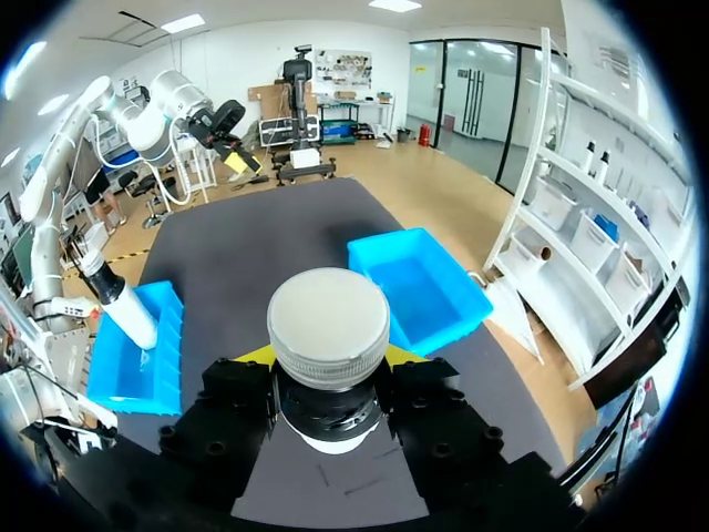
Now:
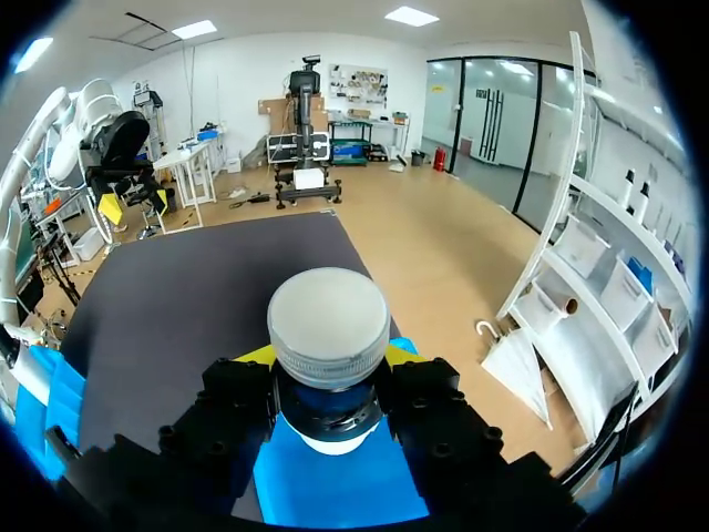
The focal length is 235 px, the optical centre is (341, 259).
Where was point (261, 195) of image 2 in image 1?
[261, 176]
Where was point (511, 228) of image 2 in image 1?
[494, 196]
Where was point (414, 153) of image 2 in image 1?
[400, 130]
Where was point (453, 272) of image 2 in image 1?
[442, 233]
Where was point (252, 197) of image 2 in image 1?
[252, 179]
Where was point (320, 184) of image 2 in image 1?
[316, 163]
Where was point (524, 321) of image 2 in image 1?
[507, 270]
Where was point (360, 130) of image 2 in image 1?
[347, 110]
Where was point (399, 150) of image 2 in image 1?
[385, 128]
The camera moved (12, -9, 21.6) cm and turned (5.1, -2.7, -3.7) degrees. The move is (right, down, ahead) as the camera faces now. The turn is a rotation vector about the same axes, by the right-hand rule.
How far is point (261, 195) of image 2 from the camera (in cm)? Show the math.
Same point in image 1: (261, 176)
Lens distortion: too large to triangulate
Depth by eye ≈ 247.5 cm
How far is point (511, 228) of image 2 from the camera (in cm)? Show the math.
Same point in image 1: (494, 196)
Lens distortion: too large to triangulate
Depth by eye ≈ 217.5 cm
